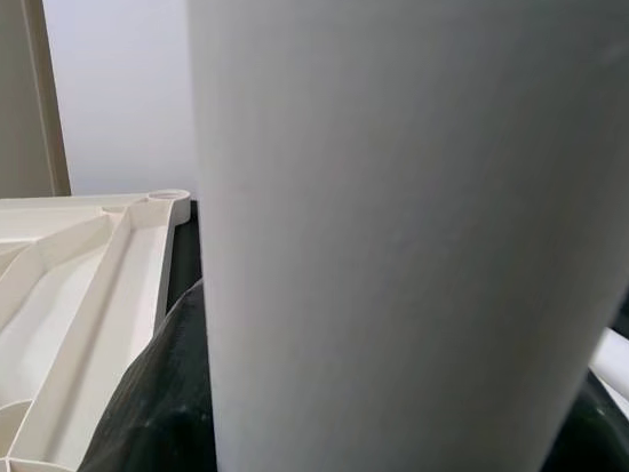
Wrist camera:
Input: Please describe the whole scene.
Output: A plain grey, tapering object is very close to the camera and blocks much of the view. To its left is an off-white plastic piece with raised ribs and rounded corners, next to dark, shiny, wrinkled material. A pale wall or panel is behind them, and part of a white object shows at the right edge.
Input: closest to cam between the point near (387, 236) and pixel (37, 249)?
Output: point near (387, 236)
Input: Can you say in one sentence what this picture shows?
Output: A smooth grey object, wider at the top than at the bottom, fills most of the view, with a ribbed off-white plastic piece and some shiny black material behind it.
Input: Could you check which is nearer to the camera, pixel (448, 161) or pixel (55, 4)?
Output: pixel (448, 161)
Input: How far away does pixel (162, 352) sit from the point where this was shot (cm)?
Output: 6.5
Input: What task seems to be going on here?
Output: It may be handling or putting together plastic parts, but the close grey object hides too much to be sure.
Input: How far from the camera would you say pixel (119, 333) is (cm)?
Output: 31.3
